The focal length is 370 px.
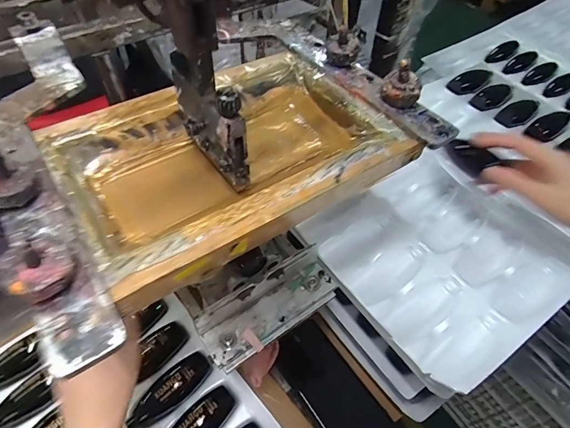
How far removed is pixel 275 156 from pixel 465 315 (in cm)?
26.8

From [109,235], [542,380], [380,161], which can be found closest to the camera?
[109,235]

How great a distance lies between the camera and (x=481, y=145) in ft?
1.36

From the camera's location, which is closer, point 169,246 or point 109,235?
point 169,246

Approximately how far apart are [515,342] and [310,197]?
28.3 centimetres

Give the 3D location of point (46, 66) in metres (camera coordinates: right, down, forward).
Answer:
(-0.194, -0.121, 0.302)

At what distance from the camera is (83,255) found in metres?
0.20

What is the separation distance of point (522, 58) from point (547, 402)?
826 mm

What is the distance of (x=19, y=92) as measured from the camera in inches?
11.26

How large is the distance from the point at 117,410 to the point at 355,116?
285 millimetres

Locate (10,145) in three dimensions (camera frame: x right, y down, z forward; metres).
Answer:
(-0.185, -0.046, 0.250)

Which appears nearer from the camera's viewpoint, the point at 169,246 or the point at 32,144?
the point at 169,246

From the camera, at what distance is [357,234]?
0.45 m

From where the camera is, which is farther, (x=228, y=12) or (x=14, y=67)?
(x=228, y=12)

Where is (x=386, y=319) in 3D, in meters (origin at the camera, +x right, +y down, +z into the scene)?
(0.100, 0.105, 0.366)

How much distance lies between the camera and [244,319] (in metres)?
0.35

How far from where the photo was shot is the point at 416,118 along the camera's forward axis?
28.7cm

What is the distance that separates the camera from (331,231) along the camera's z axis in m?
0.45

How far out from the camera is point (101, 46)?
1.064 ft

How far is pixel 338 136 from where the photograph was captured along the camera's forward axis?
31.2 cm

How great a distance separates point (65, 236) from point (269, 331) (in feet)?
0.67

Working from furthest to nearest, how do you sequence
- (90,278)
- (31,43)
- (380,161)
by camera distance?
(31,43), (380,161), (90,278)

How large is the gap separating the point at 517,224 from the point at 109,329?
0.48 metres
